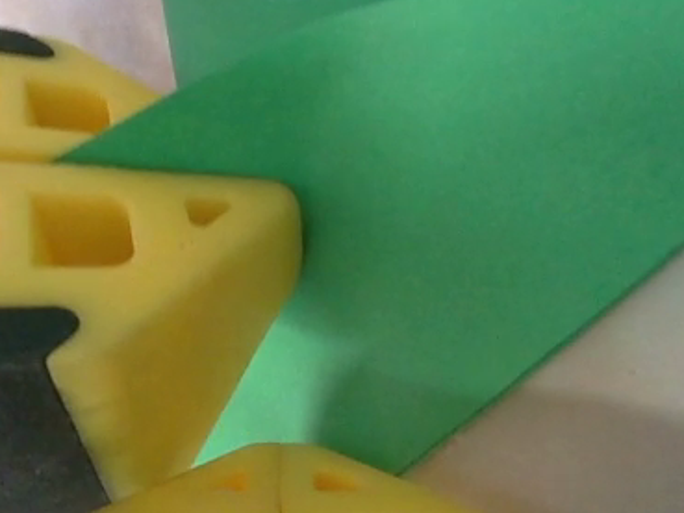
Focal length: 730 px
the spot at 536,86 to the spot at 562,156 straight line (mm) = 7
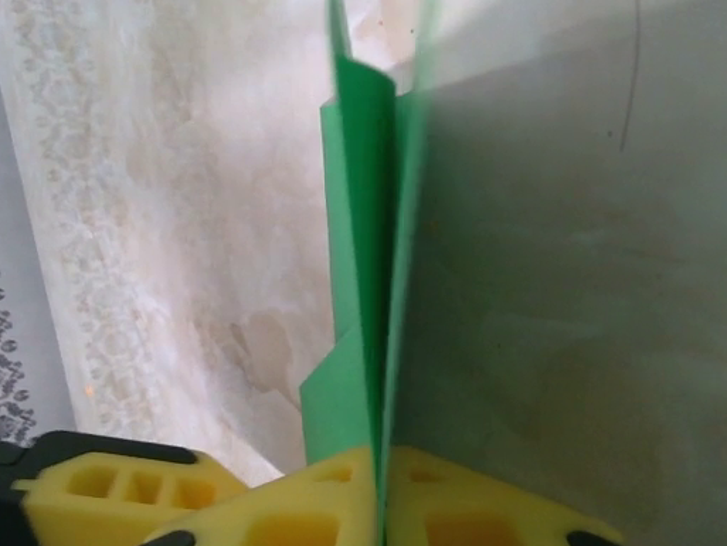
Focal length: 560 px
the spot at 440,4 to the spot at 437,275 straight line (mm) = 43
